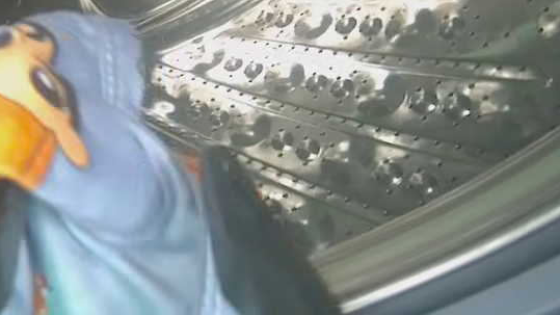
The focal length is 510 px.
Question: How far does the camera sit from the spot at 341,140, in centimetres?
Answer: 31.5cm

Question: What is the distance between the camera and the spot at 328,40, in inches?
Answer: 13.5in

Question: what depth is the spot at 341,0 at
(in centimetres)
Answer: 34.7cm

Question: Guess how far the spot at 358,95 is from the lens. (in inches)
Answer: 12.7in

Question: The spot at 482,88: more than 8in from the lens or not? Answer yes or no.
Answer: yes

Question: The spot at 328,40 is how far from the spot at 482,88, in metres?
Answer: 0.093m

